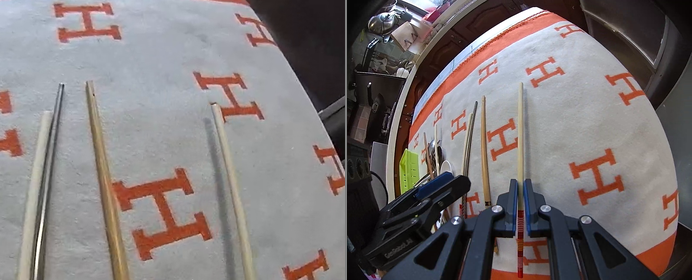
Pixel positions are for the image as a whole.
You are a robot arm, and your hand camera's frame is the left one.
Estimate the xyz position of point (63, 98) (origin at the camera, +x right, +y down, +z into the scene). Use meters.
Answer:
(-0.063, -0.026, 0.182)

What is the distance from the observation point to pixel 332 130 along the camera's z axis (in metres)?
0.626

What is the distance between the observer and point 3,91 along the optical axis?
170 millimetres

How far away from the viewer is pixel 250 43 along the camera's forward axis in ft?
0.954

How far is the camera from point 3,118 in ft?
0.530

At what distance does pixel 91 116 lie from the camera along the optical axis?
7.17 inches

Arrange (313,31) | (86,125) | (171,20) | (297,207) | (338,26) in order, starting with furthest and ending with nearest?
(313,31), (338,26), (171,20), (297,207), (86,125)

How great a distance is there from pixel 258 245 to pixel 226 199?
35 mm

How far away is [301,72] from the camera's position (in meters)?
0.673

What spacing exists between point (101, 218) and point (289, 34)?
2.213 ft

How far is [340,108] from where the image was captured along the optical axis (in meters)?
0.594

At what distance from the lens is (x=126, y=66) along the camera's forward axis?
214 millimetres

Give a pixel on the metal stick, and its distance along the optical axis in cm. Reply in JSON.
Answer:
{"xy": [44, 199], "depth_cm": 14.8}

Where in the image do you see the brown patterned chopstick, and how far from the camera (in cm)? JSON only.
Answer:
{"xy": [118, 262], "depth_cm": 14.6}

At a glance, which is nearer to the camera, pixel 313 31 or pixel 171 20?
pixel 171 20

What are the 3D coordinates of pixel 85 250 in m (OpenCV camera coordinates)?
(-0.042, 0.052, 0.145)

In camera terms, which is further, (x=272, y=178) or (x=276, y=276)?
(x=272, y=178)

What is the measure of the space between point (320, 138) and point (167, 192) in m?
0.163

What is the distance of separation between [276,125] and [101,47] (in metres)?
0.141
